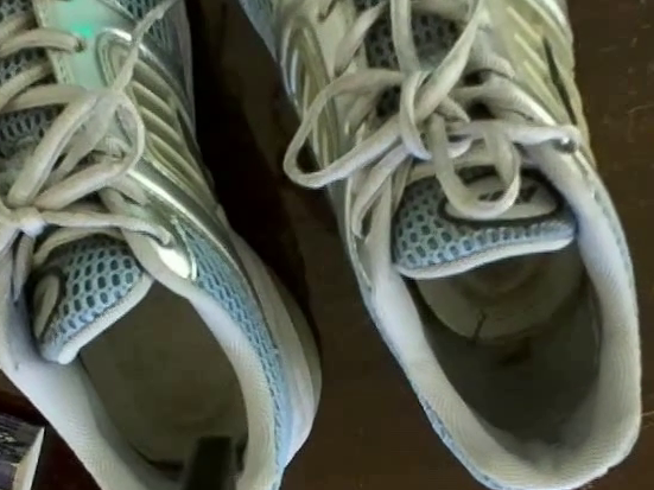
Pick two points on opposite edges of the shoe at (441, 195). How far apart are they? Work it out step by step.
True span ~ 6.7 cm
Edges: (339, 220), (593, 159)
Span in the image = sqrt((593 - 339)**2 + (220 - 159)**2) = 261 px
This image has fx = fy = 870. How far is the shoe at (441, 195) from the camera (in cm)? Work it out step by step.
Distance from the camera = focal length * true span / span in the image = 870 * 6.7 / 261 = 22.3 cm
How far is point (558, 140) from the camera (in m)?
0.219
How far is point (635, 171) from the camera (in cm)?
32.8
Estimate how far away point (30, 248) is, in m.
0.242
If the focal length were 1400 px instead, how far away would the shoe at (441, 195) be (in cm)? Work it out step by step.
Distance from the camera = focal length * true span / span in the image = 1400 * 6.7 / 261 = 35.9 cm
